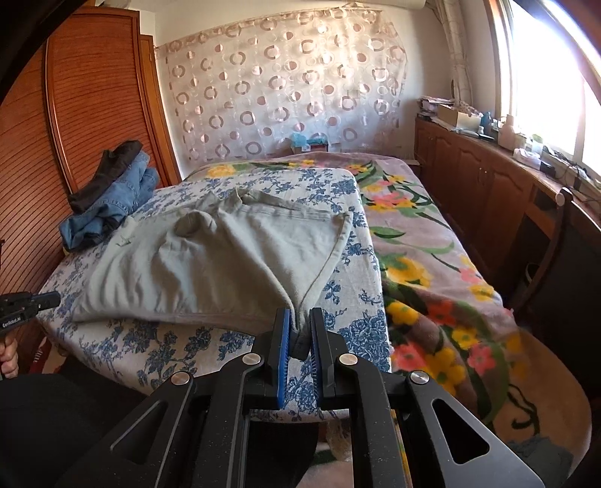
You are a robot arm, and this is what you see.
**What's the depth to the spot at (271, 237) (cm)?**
Roughly 29.0 cm from the viewpoint.

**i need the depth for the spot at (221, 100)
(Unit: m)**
It's about 1.764 m away.

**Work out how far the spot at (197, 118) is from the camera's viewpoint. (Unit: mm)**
The spot at (197, 118) sits about 1877 mm away.

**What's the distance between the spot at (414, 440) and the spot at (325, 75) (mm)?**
The distance is about 2278 mm.

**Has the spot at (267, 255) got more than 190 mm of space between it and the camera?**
Yes

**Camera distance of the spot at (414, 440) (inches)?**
Close to 1.8 in.

